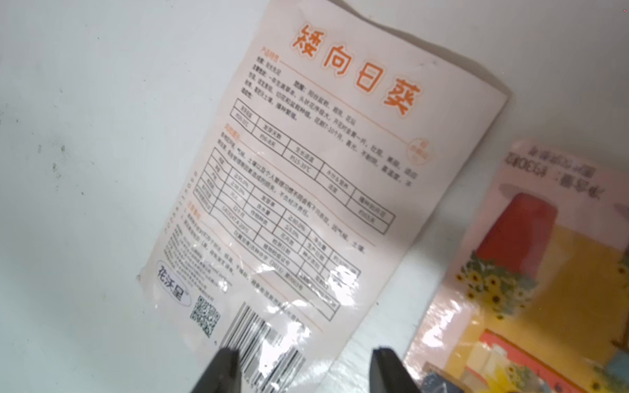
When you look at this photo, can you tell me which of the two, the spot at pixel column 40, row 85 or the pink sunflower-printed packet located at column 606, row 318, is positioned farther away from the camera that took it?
The spot at pixel column 40, row 85 is deeper.

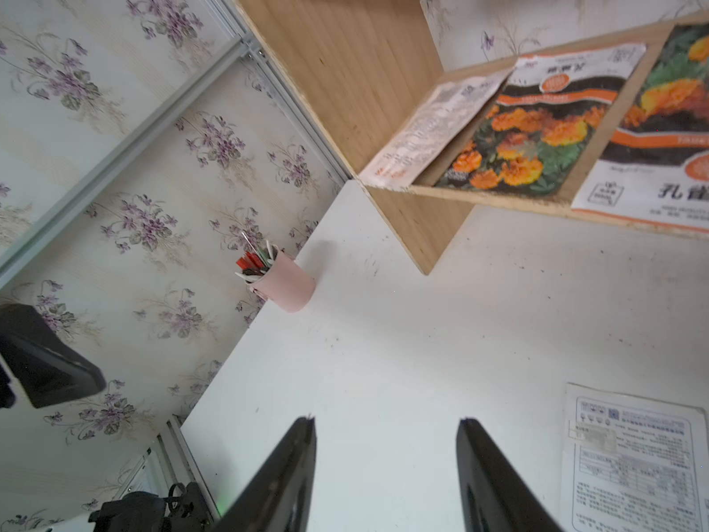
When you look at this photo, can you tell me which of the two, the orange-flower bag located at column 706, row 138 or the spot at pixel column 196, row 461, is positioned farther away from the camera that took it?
The spot at pixel column 196, row 461 is deeper.

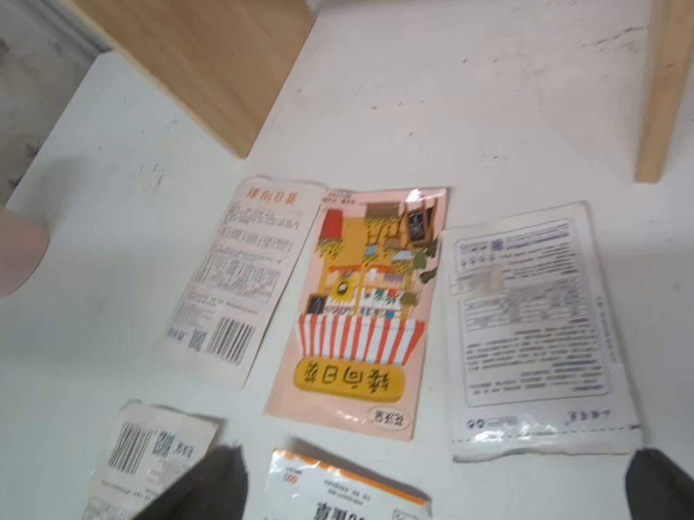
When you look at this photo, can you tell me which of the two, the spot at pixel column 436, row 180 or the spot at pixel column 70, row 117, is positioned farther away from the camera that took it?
The spot at pixel column 70, row 117 is deeper.

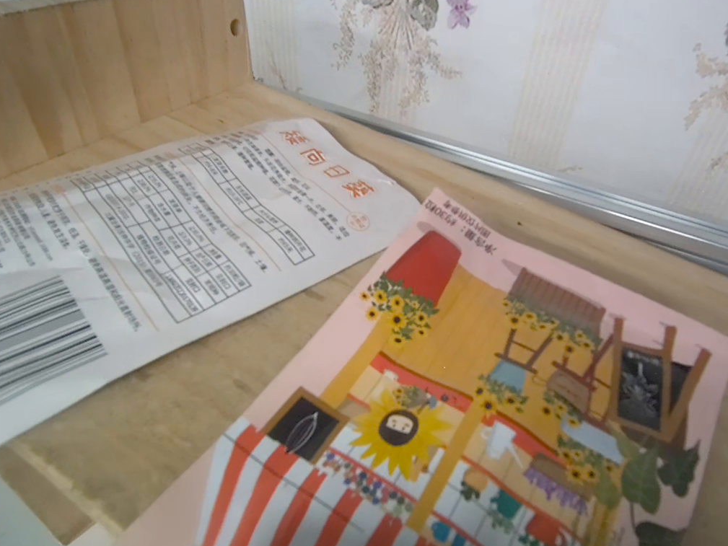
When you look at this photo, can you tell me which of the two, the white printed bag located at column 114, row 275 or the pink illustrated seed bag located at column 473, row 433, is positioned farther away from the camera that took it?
The white printed bag is deeper.

